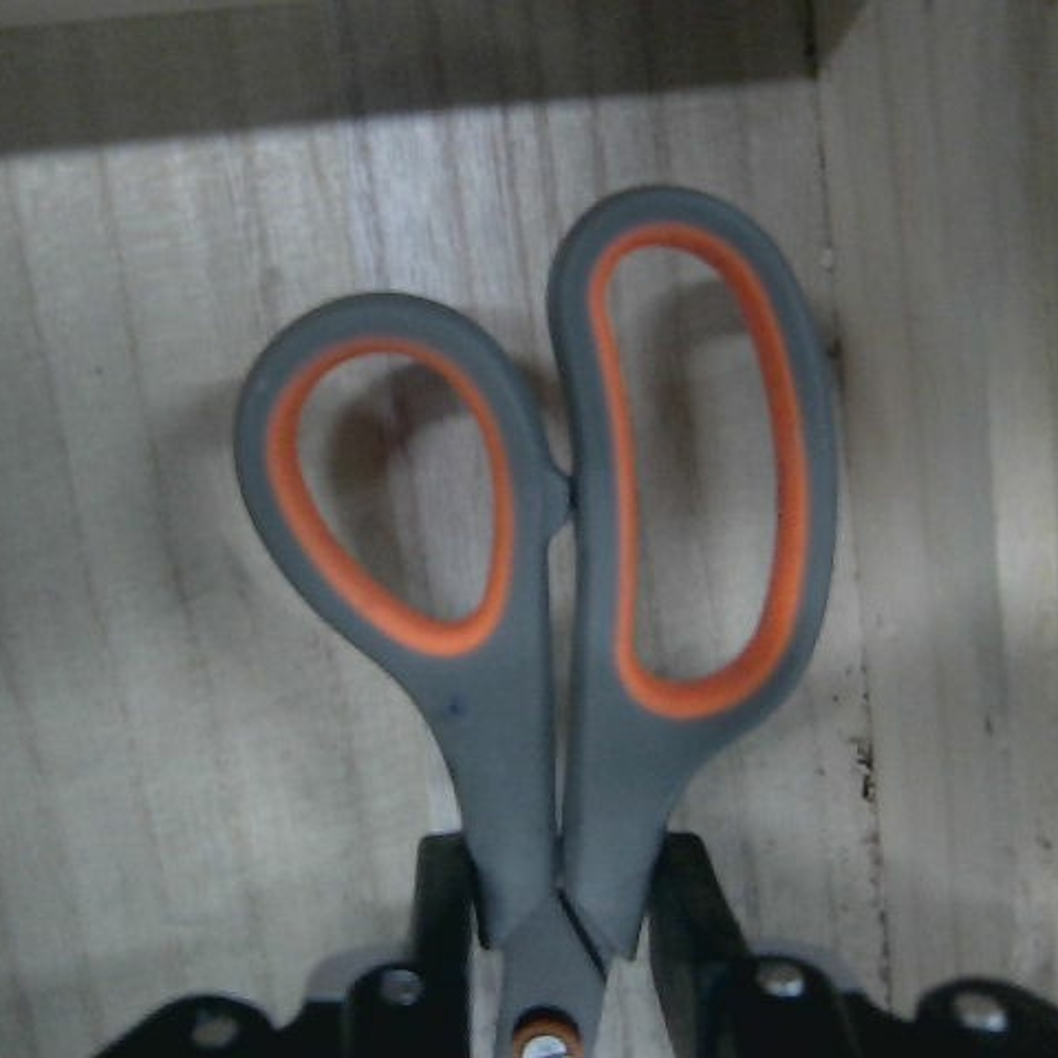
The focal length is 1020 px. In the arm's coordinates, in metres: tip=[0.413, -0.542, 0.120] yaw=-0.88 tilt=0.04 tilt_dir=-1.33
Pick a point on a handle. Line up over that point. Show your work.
Handle: at (646, 728)
Where the gripper would land: (560, 905)
Gap right in the image ~ 0.009 m
Gap up in the image ~ 0.036 m
Image right, in the arm's axes = (cos(yaw), sin(yaw)) = (cos(-0.88), sin(-0.88)) = (0.637, -0.771)
Image up, in the arm's axes = (-sin(yaw), cos(yaw)) = (0.771, 0.637)
Move = gap right * image right + gap up * image up = 0.009 * (0.637, -0.771) + 0.036 * (0.771, 0.637) = (0.033, 0.016) m
Goal = tip + move = (0.413, -0.542) + (0.033, 0.016) = (0.446, -0.526) m
Distance to move = sqrt(0.033**2 + 0.016**2) = 0.037 m
Lined up before moving (within 0.02 m)? 0.037 >= 0.02, so no
